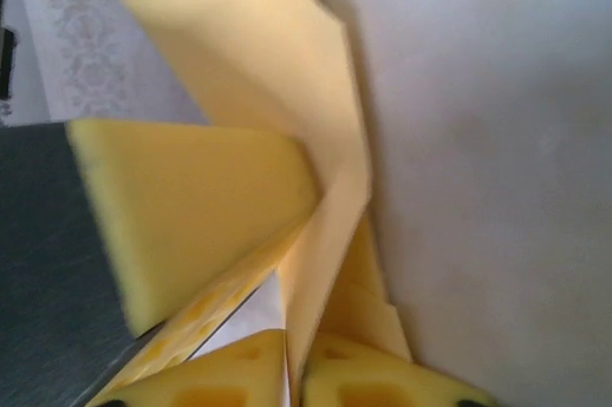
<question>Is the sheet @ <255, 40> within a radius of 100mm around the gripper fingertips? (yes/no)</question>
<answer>yes</answer>
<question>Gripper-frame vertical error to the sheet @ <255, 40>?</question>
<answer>up 57mm</answer>
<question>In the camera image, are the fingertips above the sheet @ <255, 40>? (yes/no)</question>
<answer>no</answer>
